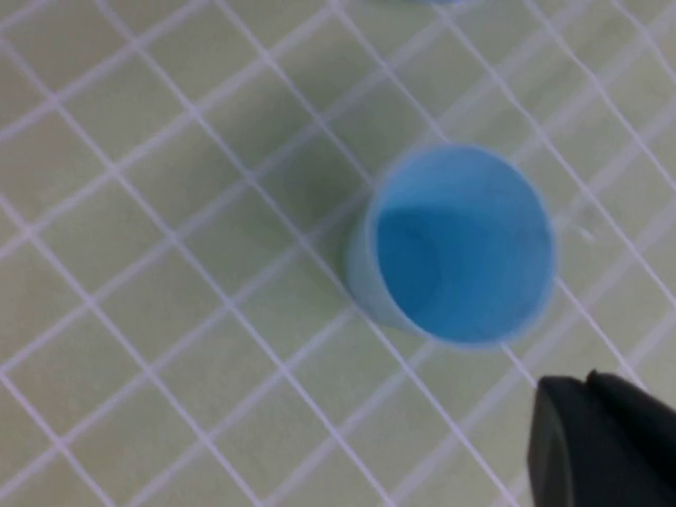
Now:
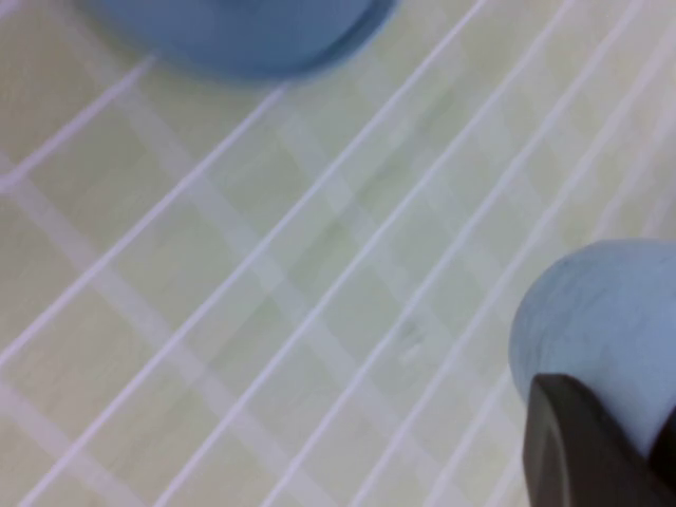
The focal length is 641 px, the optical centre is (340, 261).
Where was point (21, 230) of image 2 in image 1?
[281, 92]
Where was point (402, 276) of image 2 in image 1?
[582, 167]
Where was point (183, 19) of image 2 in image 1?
out of view
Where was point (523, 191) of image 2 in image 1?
out of view
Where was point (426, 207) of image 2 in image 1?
[609, 111]
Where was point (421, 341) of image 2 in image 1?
[600, 228]
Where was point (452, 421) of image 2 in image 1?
[632, 308]
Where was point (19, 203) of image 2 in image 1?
[281, 74]
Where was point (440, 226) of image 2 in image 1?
[625, 130]
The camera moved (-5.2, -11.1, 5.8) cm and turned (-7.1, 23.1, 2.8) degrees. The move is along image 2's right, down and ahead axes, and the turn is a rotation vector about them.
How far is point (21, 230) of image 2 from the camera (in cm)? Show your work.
In image 1: (281, 92)
Lens distortion: small
With the camera's turn undone = (281, 92) rotated by (7.1, -23.1, -2.8) degrees = (-29, -17)
Parallax in y = -17 − 230 = -247 px
Pixels from centre = -17 − 261 = -278 px
Depth = (focal length × move down − pixels from centre × move ahead) / parallax = (641 × (-11.1) − (-278) × 5.8) / (-247) = (-7115.1 − (-1612.4)) / (-247) = -5502.7 / (-247) = 22.3 cm
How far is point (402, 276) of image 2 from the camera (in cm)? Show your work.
In image 1: (582, 167)
Lens distortion: small
With the camera's turn undone = (582, 167) rotated by (7.1, -23.1, -2.8) degrees = (309, 87)
Parallax in y = 87 − 276 = -189 px
Pixels from centre = 87 − 261 = -174 px
Depth = (focal length × move down − pixels from centre × move ahead) / parallax = (641 × (-11.1) − (-174) × 5.8) / (-189) = (-7115.1 − (-1009.2)) / (-189) = -6105.9 / (-189) = 32.3 cm
